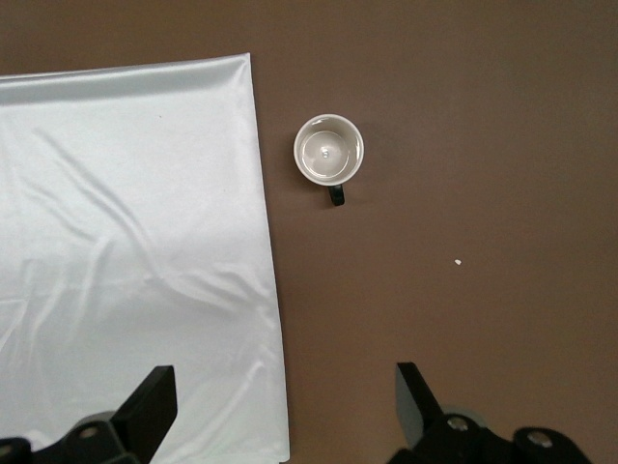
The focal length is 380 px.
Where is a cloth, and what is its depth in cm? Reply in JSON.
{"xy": [136, 258], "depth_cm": 61.0}
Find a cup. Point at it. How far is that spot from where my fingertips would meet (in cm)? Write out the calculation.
Where the fingertips would meet: pixel (286, 369), depth: about 16.4 cm
Cup: pixel (329, 149), depth: about 58.7 cm
Ahead = object depth - fingertip depth = 58.7 - 16.4 = 42.3 cm
Right of the fingertips: about 4.0 cm
Down from the fingertips: about -19.2 cm
Distance = sqrt(ahead^2 + right^2 + down^2) = sqrt(42.3^2 + 4.0^2 + (-19.2)^2) = 46.6 cm
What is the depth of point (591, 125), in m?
0.586
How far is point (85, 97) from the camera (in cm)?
57.4
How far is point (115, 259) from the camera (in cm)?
61.0
